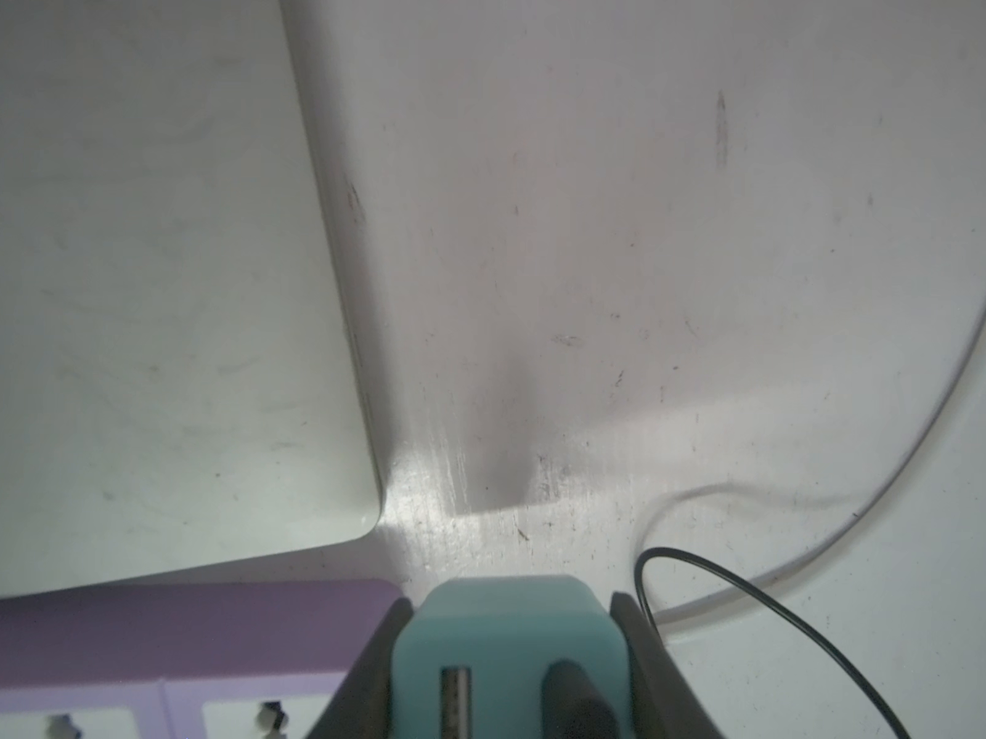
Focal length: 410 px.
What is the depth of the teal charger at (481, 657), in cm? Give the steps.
Physical size ≈ 4.0 cm
Edges: (392, 657), (628, 657)
Size in the image = 628 - 392 = 236 px
Distance from the camera = focal length × physical size / size in the image = 410 × 4.0 / 236 = 6.9 cm
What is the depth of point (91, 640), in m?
0.114
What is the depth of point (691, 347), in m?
0.132
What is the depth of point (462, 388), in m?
0.127
